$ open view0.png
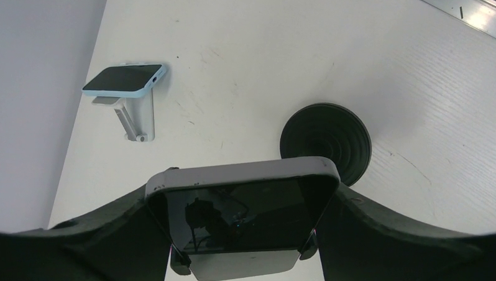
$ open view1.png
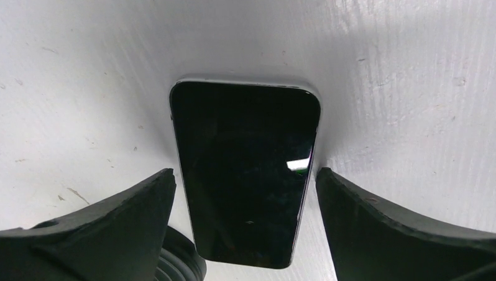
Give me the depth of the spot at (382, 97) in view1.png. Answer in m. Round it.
That's 0.12 metres.

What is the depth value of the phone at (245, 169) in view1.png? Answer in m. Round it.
That's 0.15 metres.

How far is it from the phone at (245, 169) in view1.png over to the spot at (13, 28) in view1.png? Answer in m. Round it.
Around 0.13 metres, point to point.

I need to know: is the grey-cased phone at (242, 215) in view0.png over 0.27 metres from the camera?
no

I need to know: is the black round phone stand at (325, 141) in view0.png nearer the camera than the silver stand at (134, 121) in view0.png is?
yes

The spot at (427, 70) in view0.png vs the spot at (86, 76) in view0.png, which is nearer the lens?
The spot at (427, 70) in view0.png, I think.

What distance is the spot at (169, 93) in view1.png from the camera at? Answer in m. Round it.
I'd estimate 0.13 metres.

